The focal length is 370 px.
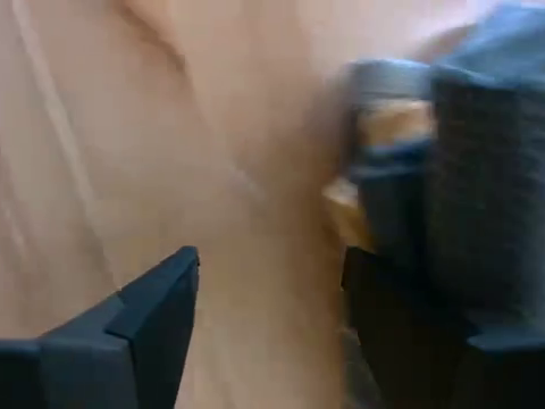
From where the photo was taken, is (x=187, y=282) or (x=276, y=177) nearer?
(x=187, y=282)

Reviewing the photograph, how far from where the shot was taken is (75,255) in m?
0.128

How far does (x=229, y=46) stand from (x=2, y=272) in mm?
117

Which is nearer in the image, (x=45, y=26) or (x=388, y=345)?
(x=388, y=345)

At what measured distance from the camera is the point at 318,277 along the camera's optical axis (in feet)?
0.522

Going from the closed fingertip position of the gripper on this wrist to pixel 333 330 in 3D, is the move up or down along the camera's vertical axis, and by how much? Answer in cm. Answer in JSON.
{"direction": "down", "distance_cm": 3.6}

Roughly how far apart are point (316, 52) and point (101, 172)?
9.8cm

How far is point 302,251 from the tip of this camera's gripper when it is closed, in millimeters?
48

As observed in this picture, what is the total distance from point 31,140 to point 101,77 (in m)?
0.033

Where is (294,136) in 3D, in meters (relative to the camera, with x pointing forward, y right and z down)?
(0.153, 0.009, -0.028)

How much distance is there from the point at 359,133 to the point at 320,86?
2.5cm

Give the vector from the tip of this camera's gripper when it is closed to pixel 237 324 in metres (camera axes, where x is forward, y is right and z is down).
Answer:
(0.039, -0.017, 0.030)

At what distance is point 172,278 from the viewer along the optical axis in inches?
3.14

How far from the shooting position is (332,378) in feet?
0.537

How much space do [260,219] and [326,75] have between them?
6.7 centimetres

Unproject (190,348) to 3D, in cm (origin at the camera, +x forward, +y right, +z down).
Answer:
(14.3, -3.3, 5.7)

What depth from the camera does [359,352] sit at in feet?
0.548

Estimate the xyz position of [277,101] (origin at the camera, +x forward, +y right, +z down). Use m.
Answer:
(0.150, 0.002, -0.042)

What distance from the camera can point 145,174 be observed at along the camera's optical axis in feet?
0.441

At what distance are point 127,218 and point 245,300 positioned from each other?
5.7 cm

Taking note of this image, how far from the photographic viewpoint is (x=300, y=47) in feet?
0.499

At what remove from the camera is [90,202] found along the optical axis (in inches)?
5.06

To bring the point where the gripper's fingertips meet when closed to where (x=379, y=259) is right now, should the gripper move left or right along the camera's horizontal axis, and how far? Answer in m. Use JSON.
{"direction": "right", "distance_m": 0.024}

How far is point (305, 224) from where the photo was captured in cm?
15.6

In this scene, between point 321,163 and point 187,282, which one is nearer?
point 187,282
